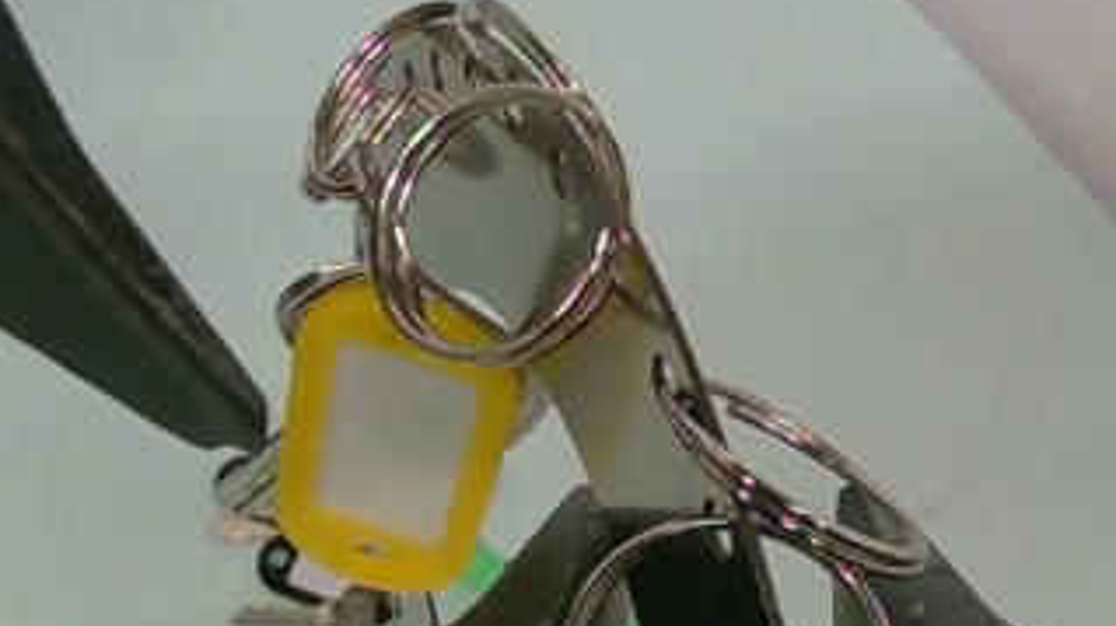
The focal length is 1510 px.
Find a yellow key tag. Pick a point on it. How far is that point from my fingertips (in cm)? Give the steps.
Where the fingertips would meet: pixel (734, 518), depth ≈ 14.9 cm
Yellow key tag: pixel (404, 417), depth ≈ 14.7 cm
Ahead = object depth − fingertip depth = 14.7 − 14.9 = -0.2 cm
Right of the fingertips ≈ -3.2 cm
Down from the fingertips ≈ -1.0 cm
Straight-line distance = √(ahead² + right² + down²) = √((-0.2)² + (-3.2)² + (-1.0)²) = 3.4 cm
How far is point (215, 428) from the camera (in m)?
0.184
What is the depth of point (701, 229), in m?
0.633
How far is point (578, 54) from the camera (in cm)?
67.1
